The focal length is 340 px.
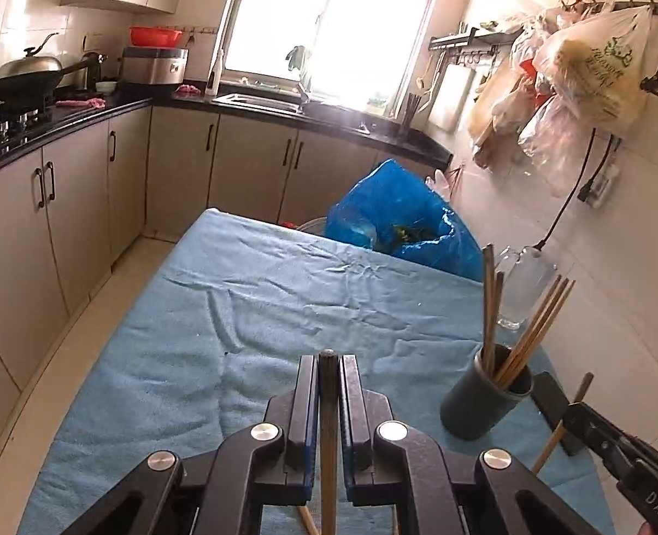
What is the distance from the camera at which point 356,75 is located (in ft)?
5.98

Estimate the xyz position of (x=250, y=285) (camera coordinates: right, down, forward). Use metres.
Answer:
(-0.116, 0.026, 0.486)

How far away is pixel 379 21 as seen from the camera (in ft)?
5.33

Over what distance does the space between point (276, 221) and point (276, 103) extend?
0.66 m

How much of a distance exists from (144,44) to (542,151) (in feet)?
6.29

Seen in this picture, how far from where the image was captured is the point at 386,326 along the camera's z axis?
49.9 cm

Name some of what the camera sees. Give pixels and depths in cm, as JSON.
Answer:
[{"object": "dark holder cup", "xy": [485, 405], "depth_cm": 31.9}]

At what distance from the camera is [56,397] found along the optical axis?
2.680 feet

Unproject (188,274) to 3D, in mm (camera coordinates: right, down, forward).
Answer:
(-205, 10, 460)

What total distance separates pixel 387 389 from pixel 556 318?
546 mm

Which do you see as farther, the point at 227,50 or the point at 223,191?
the point at 227,50

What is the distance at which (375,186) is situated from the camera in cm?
85.5

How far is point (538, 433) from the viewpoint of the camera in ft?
1.25

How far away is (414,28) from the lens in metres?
1.63

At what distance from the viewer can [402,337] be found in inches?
19.10

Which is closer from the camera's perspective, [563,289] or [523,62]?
[563,289]

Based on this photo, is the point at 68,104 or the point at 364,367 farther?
the point at 68,104

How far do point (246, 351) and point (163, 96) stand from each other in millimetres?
1495
